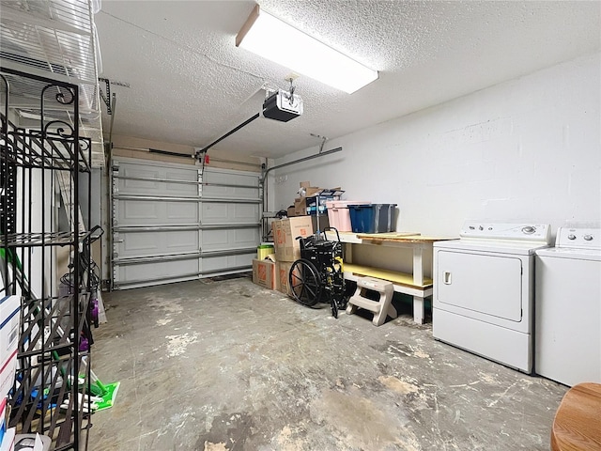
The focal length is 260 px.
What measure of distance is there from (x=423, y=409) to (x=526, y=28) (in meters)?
2.65

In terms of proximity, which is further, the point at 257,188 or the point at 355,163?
the point at 257,188

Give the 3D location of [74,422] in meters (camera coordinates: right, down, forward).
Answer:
(-0.92, 0.80, 1.06)

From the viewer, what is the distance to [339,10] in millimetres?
1677

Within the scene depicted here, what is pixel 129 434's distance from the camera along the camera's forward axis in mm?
1398

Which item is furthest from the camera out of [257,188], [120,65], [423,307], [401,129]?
[257,188]

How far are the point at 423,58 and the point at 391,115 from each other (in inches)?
51.1

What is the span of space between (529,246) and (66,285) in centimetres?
417

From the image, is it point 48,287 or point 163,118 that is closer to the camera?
point 48,287

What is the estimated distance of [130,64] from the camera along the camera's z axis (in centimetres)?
226

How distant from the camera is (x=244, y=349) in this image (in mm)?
2293

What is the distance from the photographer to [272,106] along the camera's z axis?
2.48m

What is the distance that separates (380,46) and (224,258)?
460 cm

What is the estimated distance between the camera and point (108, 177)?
14.2 feet

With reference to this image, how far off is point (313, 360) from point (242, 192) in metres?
4.22

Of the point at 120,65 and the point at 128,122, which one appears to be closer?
the point at 120,65

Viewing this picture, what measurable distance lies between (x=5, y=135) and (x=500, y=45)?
3.05 meters

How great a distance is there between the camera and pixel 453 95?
2.90m

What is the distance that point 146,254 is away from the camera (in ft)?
15.0

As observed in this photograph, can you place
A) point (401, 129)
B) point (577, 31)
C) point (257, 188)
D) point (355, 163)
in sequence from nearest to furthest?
1. point (577, 31)
2. point (401, 129)
3. point (355, 163)
4. point (257, 188)

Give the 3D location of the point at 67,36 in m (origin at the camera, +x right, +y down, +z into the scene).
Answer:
(-1.08, -0.87, 1.21)

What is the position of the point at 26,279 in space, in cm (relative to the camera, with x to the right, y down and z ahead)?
(-177, 35, 168)

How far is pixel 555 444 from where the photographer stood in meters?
0.65
